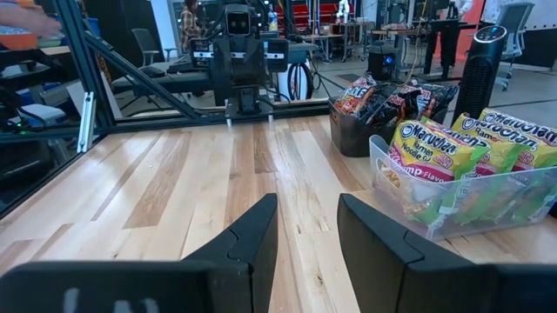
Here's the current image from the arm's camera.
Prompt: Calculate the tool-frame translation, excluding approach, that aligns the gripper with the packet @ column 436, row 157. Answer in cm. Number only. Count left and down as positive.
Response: (-15.3, 4.8)

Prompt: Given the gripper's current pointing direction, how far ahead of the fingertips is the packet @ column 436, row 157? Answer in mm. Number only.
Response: 184

